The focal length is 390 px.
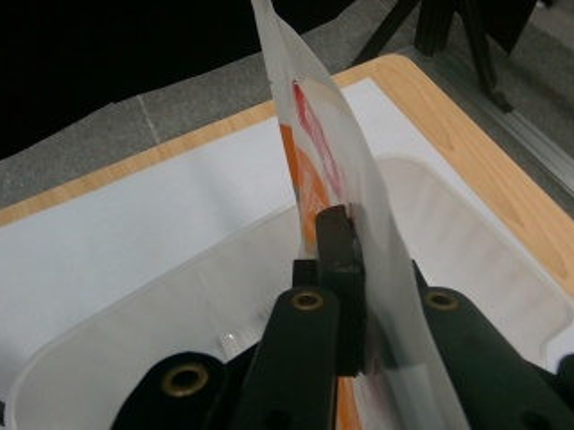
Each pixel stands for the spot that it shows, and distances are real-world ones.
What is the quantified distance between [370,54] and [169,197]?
1099mm

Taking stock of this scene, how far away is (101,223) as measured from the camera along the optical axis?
340mm

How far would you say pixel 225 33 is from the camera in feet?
3.804

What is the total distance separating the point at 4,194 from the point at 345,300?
1.347m

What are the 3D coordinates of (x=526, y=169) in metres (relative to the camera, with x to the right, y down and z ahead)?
(0.706, -0.135, 1.096)

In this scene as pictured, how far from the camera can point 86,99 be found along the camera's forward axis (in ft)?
3.728

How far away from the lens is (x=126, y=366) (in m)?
0.231

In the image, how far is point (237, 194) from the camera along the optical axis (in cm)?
34.2

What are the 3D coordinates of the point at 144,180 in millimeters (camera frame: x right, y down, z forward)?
(-128, -32, 361)

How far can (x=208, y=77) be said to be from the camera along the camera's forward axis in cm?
130.3

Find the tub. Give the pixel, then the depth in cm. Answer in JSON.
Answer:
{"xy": [465, 233], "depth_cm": 21.3}

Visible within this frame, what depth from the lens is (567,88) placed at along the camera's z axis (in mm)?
1214

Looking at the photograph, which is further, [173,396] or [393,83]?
[393,83]

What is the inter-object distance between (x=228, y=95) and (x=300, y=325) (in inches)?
49.89

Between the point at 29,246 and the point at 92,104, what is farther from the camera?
the point at 92,104

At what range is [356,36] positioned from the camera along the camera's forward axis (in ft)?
4.431

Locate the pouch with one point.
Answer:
(330, 169)

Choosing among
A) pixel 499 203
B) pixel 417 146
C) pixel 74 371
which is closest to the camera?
pixel 74 371

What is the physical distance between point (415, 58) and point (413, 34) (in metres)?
0.139
